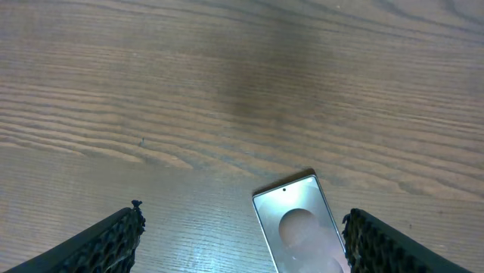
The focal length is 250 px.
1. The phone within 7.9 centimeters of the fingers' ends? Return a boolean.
False
